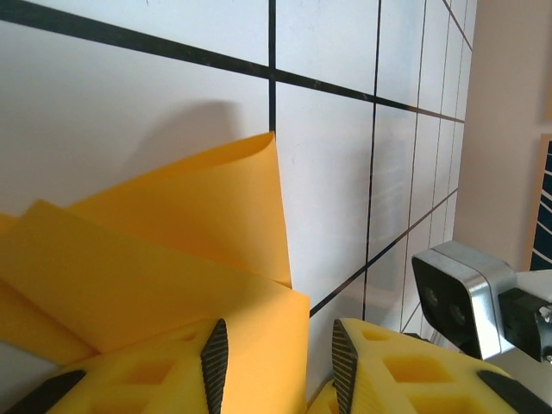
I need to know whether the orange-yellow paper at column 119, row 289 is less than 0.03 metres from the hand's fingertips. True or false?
false
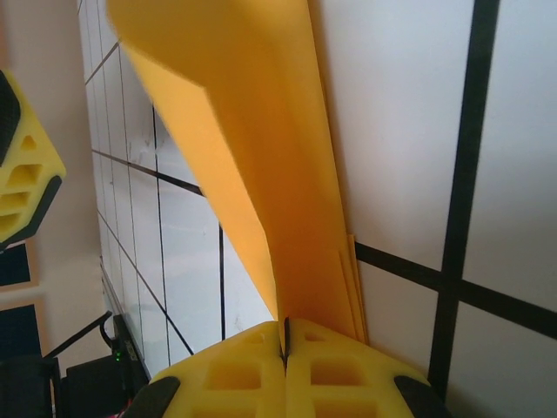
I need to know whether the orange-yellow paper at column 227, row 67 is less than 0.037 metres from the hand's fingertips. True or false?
false
